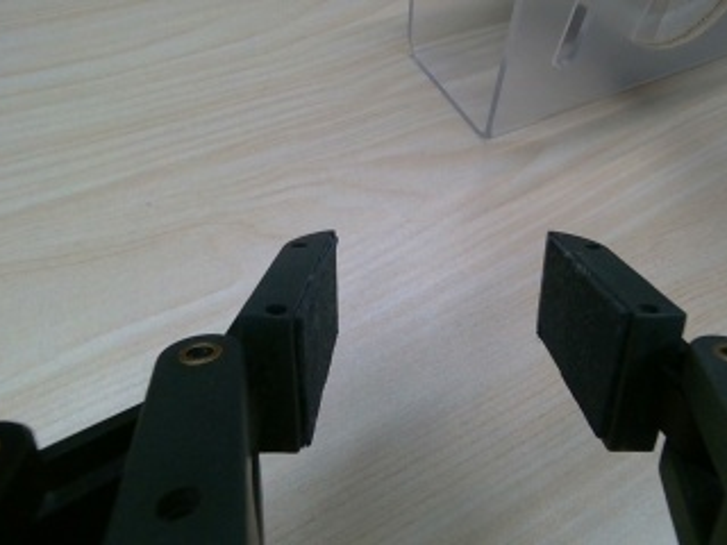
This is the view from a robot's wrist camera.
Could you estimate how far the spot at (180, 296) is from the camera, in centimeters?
15.9
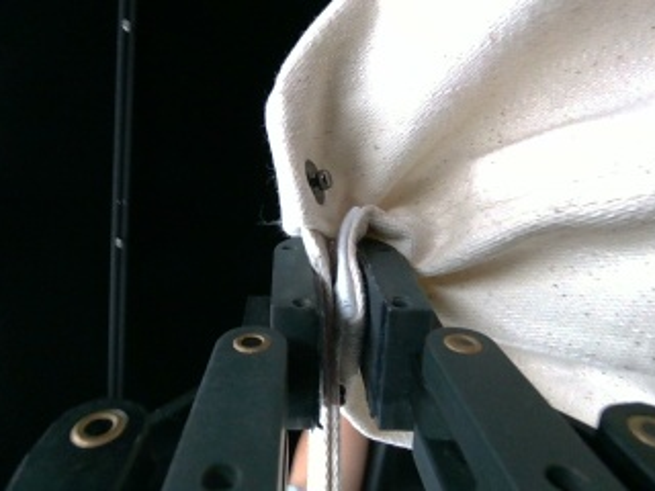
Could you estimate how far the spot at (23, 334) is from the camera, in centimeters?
107.3
